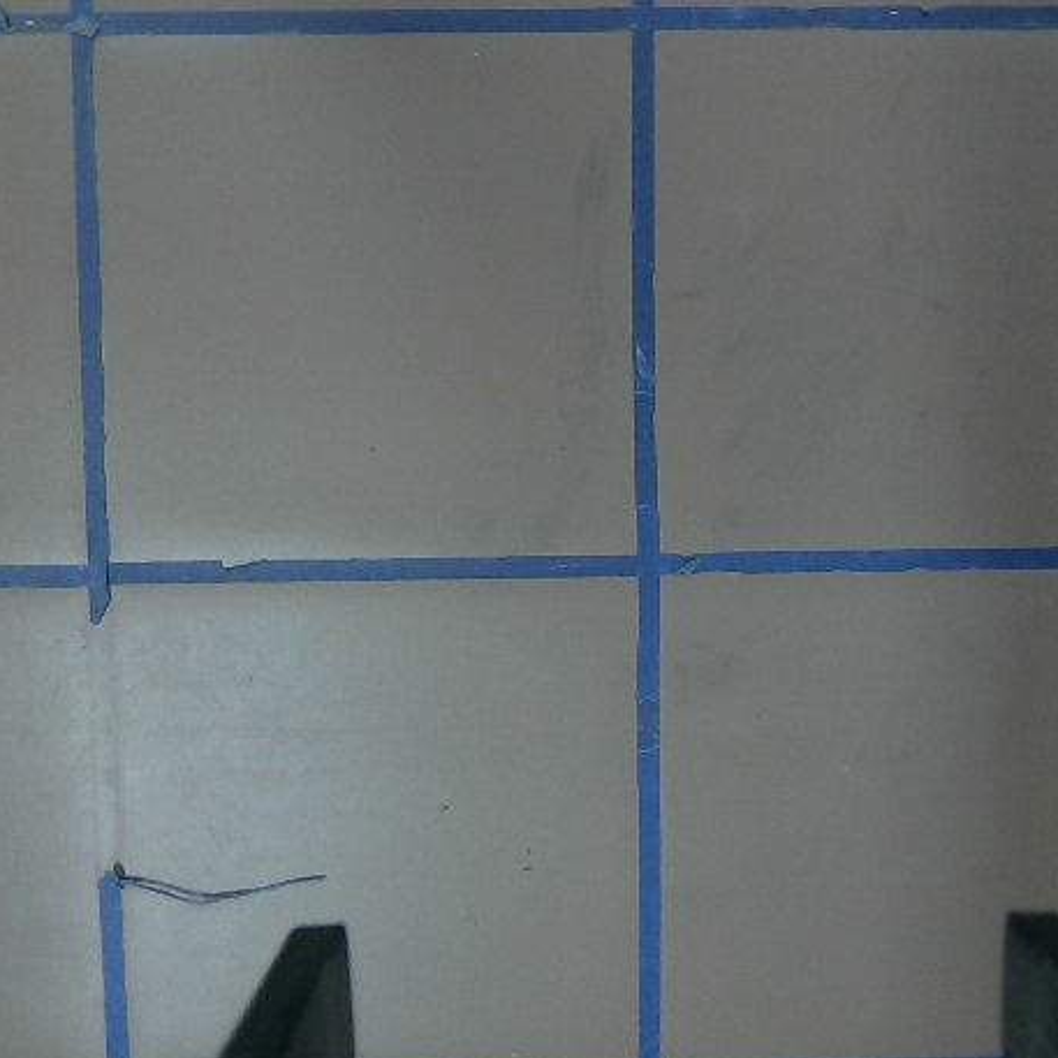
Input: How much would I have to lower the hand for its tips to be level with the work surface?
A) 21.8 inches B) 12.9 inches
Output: B
